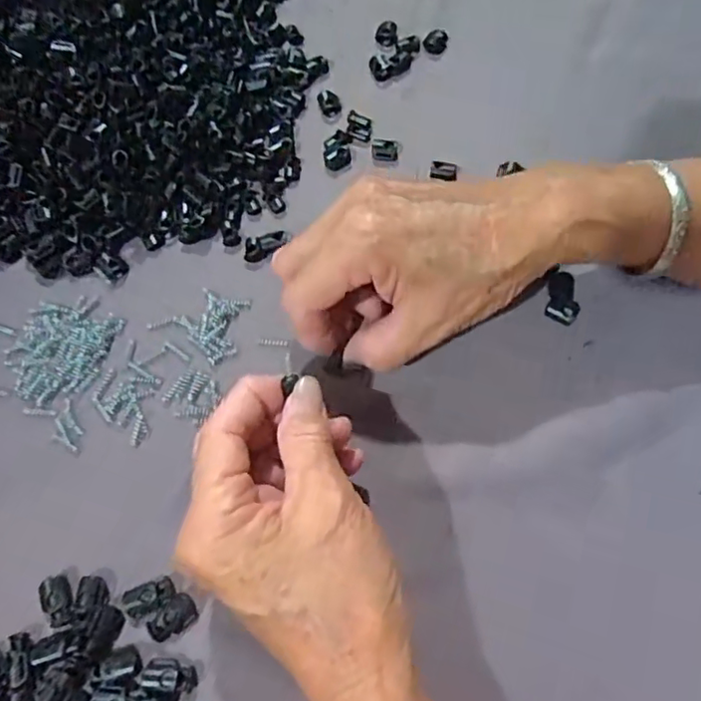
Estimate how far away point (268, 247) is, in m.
0.333
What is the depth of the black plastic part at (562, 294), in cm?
31.7
